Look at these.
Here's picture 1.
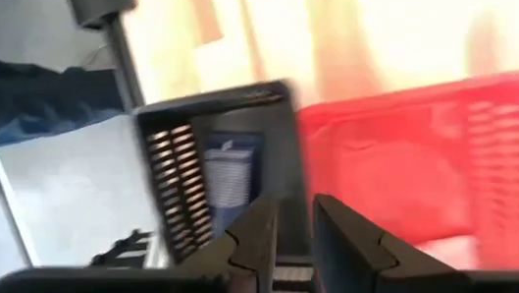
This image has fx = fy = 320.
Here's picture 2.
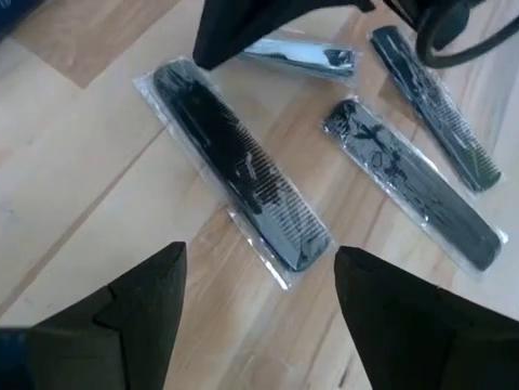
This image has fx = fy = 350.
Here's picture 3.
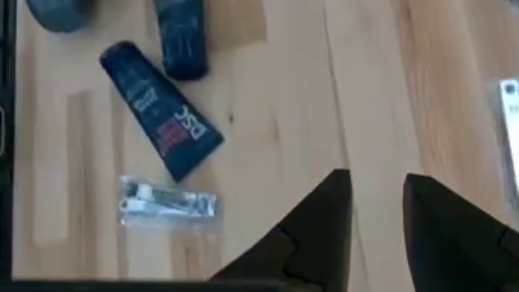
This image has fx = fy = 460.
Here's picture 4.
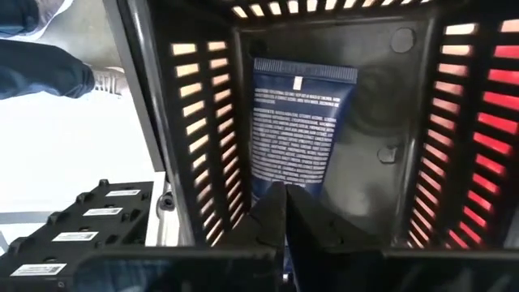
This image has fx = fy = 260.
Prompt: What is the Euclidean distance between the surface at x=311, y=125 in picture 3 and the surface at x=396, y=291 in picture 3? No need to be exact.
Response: ~11 cm

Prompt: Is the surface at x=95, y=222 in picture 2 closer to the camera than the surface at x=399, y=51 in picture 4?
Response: nope

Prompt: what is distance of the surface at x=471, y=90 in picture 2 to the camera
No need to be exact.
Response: ~26 cm

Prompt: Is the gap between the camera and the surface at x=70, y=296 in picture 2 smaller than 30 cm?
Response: yep

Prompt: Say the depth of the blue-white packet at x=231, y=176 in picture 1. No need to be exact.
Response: ~24 cm

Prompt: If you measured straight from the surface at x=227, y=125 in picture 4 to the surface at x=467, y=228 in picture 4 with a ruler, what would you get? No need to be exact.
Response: ~10 cm

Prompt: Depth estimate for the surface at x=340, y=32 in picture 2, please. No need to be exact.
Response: ~24 cm

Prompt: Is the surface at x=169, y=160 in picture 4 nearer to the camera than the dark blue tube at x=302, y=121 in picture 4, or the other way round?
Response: the surface at x=169, y=160 in picture 4

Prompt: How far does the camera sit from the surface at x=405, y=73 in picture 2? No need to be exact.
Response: ~24 cm

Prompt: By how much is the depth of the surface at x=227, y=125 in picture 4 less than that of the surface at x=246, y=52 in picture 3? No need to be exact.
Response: 20 cm

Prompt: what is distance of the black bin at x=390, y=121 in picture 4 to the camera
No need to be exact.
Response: ~12 cm

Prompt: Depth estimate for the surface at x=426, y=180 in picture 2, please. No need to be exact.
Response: ~22 cm

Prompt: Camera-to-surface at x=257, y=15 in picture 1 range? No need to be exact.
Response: ~23 cm

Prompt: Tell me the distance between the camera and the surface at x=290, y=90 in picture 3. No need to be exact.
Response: ~30 cm

